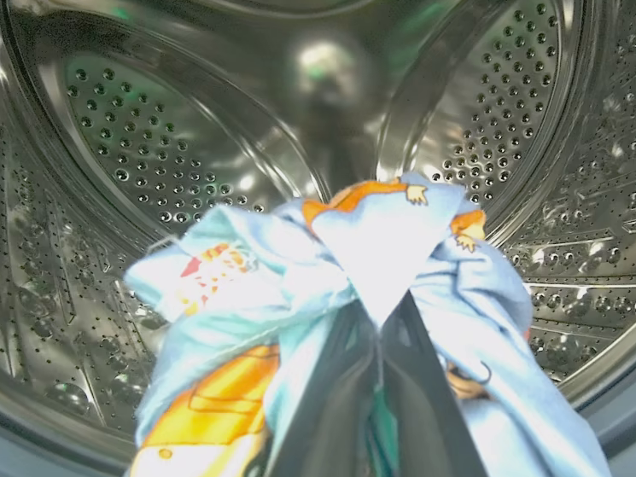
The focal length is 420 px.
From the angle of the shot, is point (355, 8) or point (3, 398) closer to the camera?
point (3, 398)

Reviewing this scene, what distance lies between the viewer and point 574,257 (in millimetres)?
344

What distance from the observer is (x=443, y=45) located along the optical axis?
1.110 feet

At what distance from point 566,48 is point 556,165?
4.45 inches

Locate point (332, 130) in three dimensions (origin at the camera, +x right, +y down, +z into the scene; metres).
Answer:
(0.013, -0.095, 0.369)

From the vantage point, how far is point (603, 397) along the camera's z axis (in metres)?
0.182

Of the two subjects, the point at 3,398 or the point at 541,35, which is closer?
the point at 3,398

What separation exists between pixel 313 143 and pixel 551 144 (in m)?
0.239

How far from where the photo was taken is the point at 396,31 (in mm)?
328

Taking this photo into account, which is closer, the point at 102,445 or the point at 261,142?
the point at 102,445

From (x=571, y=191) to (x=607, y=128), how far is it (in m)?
0.066

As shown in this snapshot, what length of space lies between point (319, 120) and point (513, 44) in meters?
0.188

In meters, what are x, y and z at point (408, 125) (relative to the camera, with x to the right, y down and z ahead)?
(0.083, -0.105, 0.375)

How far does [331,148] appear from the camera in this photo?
0.378m

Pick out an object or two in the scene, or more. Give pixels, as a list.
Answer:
- clothes [373,241]
- drum [144,134]

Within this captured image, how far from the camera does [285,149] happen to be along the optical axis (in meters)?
0.388

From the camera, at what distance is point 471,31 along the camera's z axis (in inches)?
13.15

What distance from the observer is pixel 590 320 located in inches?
11.94
